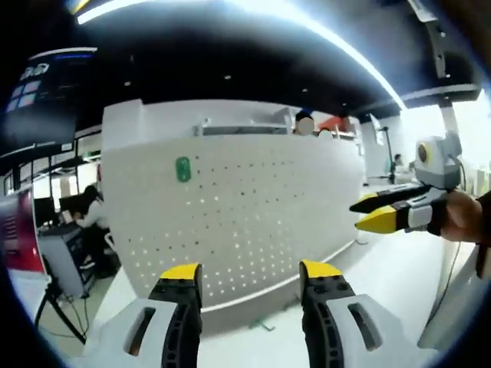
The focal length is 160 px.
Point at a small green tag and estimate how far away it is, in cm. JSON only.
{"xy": [182, 164], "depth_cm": 26.7}
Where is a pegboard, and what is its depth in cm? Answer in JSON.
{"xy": [263, 203], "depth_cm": 33.3}
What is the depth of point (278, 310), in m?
0.274
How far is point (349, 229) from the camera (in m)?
0.478
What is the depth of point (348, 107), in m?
3.464
